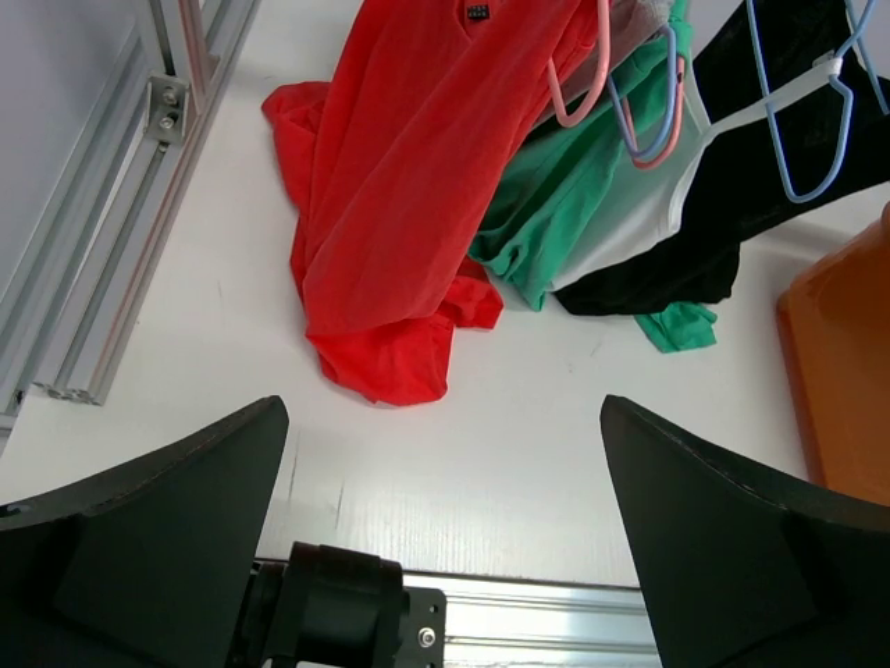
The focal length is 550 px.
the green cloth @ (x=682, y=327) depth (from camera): 60.4 cm
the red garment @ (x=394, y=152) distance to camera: 35.1 cm
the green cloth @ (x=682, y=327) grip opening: 5.3 cm
